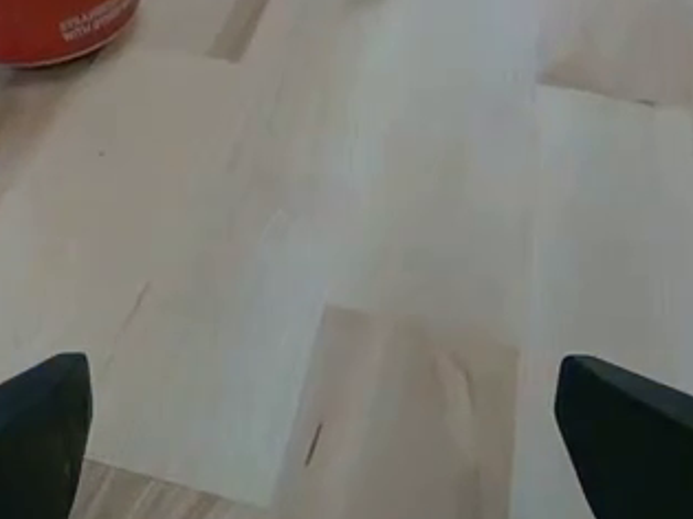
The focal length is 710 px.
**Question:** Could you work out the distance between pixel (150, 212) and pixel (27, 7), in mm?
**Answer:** about 68 mm

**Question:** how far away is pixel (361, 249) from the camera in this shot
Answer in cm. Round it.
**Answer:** about 17 cm

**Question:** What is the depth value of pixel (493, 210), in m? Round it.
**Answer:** about 0.19 m

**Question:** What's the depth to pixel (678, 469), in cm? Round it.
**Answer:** about 9 cm

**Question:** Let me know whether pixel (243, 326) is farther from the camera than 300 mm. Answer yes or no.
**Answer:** no

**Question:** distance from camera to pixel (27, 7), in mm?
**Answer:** about 184 mm

